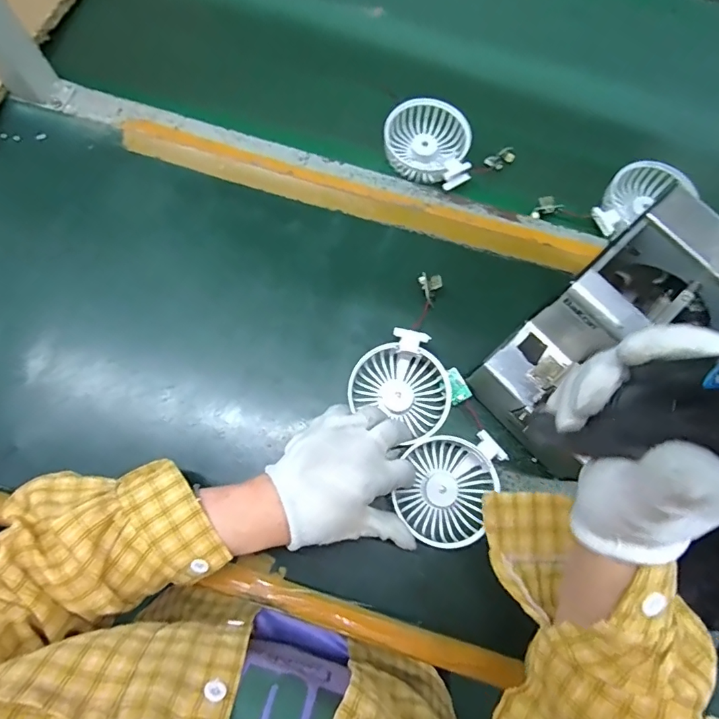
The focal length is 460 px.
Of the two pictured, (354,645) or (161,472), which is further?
(354,645)

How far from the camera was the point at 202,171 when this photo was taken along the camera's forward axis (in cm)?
49.5

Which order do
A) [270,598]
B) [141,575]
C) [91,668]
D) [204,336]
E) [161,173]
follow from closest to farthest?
[91,668], [141,575], [270,598], [204,336], [161,173]

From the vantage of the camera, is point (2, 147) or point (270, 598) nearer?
point (270, 598)

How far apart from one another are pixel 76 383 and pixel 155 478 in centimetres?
14.5

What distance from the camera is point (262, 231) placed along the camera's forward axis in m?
0.48

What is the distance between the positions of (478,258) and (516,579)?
298 millimetres

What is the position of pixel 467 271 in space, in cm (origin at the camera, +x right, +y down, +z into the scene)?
(11.0, -8.9, 46.5)

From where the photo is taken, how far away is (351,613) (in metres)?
0.39

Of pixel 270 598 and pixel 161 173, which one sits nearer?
pixel 270 598

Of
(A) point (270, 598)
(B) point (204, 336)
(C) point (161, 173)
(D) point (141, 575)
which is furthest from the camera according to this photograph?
(C) point (161, 173)

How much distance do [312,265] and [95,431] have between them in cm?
25.5

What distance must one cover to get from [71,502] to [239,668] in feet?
0.57

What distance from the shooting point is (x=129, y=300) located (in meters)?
0.45

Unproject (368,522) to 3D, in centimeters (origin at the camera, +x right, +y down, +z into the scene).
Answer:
(0.7, 12.7, 35.7)

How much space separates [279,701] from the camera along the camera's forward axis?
0.887 feet

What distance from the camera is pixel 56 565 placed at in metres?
0.32

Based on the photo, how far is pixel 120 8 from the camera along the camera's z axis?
1.776 feet

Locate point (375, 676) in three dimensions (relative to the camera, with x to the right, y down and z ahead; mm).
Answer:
(12, 235, 340)

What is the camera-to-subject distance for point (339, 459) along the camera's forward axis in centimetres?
34.1

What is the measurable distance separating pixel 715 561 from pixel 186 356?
49.1 cm

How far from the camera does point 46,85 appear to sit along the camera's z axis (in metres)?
0.50

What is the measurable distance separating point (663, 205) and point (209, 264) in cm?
39.2
